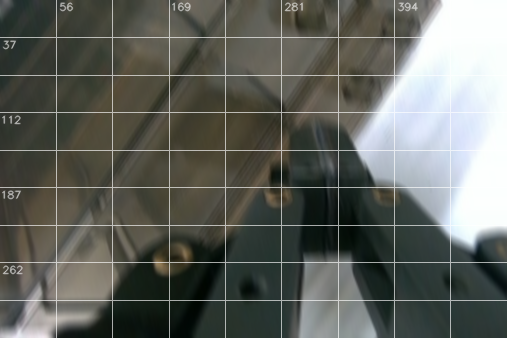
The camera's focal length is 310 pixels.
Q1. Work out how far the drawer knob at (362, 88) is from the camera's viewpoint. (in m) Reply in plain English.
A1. The drawer knob at (362, 88) is at a depth of 0.104 metres.

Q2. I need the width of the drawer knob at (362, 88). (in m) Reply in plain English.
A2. For the drawer knob at (362, 88), the width is 0.013 metres.

